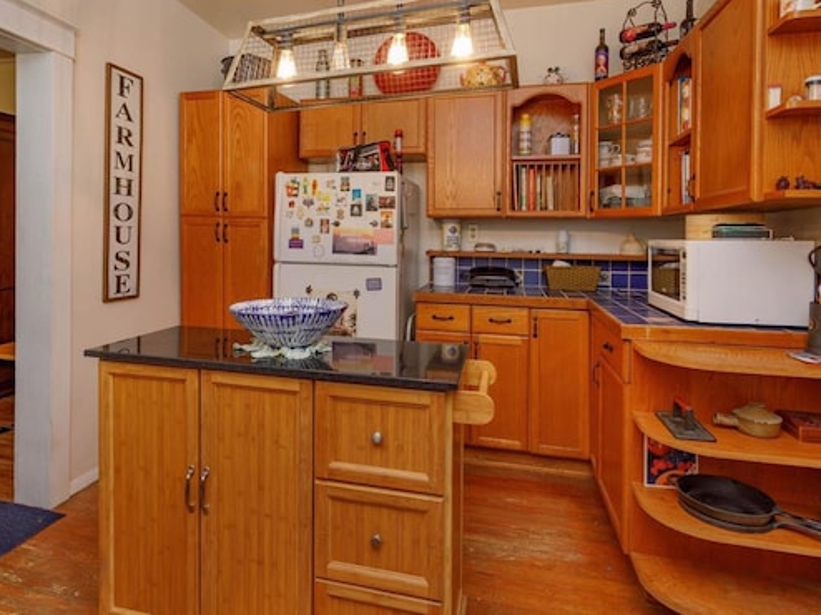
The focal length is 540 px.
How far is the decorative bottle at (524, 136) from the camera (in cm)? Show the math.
Opposite edges: (524, 112), (524, 155)
Physical span ≈ 27.0 cm
Span in the image = 155 - 112 = 43 px
Distance from the camera = focal length * physical span / span in the image = 540 * 27.0 / 43 = 339.1 cm
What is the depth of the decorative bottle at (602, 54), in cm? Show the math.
Opposite edges: (601, 28), (601, 79)
Physical span ≈ 30.3 cm
Span in the image = 79 - 28 = 51 px
Distance from the camera = focal length * physical span / span in the image = 540 * 30.3 / 51 = 320.8 cm
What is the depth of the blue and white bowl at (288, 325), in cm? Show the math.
Opposite edges: (229, 311), (347, 307)
Physical span ≈ 34.6 cm
Span in the image = sqrt((347 - 229)^2 + (311 - 307)^2) = 118 px
Distance from the camera = focal length * physical span / span in the image = 540 * 34.6 / 118 = 158.3 cm
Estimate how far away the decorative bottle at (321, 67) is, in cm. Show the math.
Opposite edges: (322, 48), (322, 98)
Physical span ≈ 17.8 cm
Span in the image = 98 - 48 = 50 px
Distance from the camera = focal length * physical span / span in the image = 540 * 17.8 / 50 = 192.2 cm
